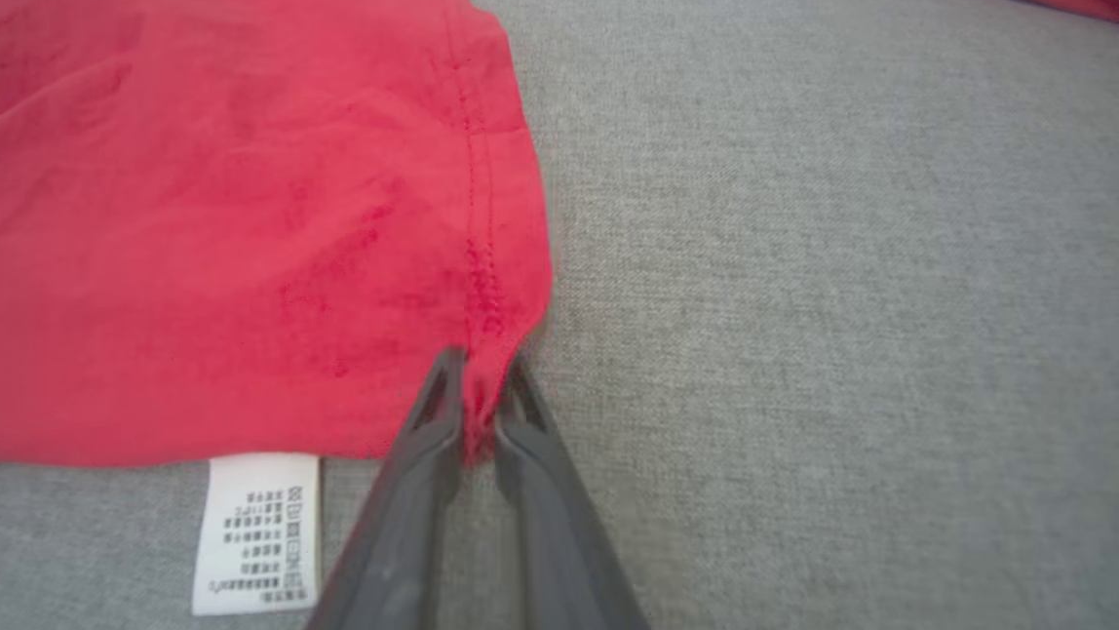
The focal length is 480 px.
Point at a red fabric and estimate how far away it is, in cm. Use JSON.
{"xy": [482, 390], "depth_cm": 9.4}
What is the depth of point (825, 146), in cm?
13.0
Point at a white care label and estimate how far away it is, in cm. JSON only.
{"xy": [255, 531], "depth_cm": 9.5}
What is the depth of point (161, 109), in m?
0.148
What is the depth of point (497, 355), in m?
0.099
